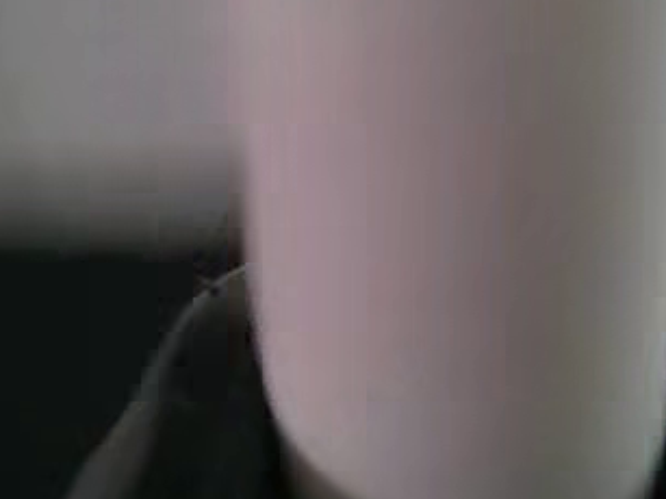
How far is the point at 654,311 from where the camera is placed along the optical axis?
64 mm

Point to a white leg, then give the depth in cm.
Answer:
[467, 139], 5.5 cm

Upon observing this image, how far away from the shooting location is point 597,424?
0.06 m

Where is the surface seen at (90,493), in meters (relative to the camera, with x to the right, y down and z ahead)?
(-0.016, 0.016, 0.060)

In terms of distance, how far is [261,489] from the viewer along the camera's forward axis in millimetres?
62

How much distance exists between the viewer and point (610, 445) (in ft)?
0.21

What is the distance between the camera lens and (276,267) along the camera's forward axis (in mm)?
65

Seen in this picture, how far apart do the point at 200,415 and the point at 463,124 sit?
27 millimetres

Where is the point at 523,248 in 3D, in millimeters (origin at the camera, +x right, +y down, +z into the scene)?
(12, 0, 56)

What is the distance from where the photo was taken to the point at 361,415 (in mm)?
62

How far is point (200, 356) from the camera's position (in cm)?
6.7

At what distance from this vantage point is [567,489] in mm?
63
